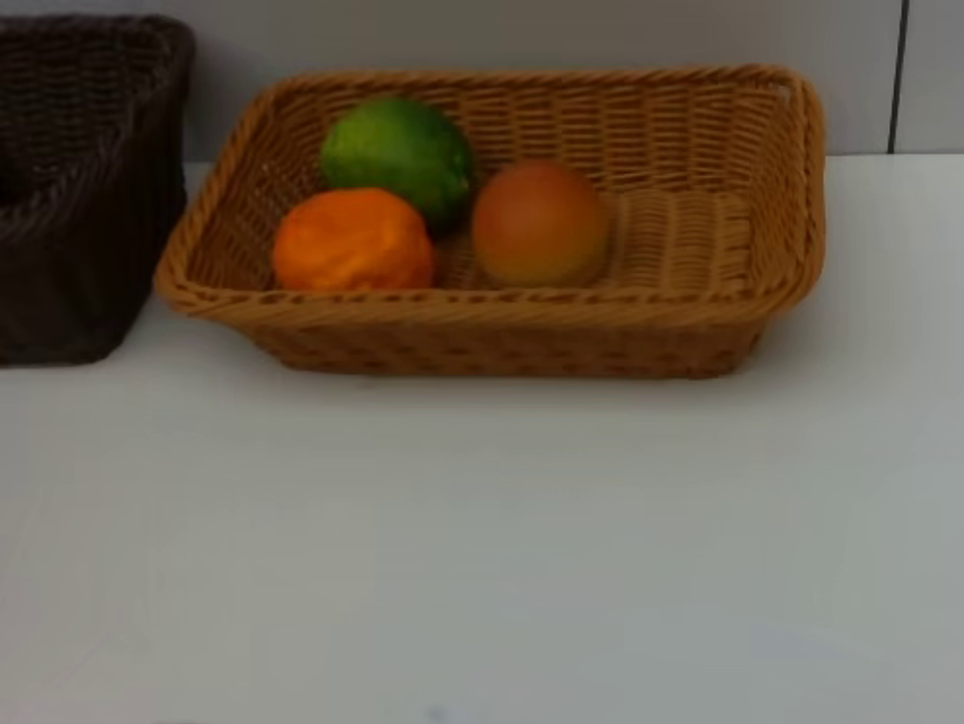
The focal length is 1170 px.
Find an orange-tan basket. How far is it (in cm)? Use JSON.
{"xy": [490, 332], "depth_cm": 51.8}
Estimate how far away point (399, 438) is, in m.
0.54
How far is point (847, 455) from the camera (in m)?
0.51
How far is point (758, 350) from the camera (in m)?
0.56
